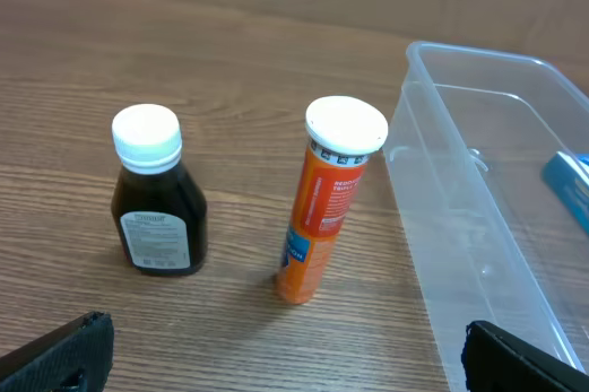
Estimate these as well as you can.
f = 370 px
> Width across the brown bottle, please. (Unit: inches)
Approximately 1.7 inches.
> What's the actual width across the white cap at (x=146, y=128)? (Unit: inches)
Probably around 1.1 inches.
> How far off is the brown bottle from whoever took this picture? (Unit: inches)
Maybe 7.3 inches.
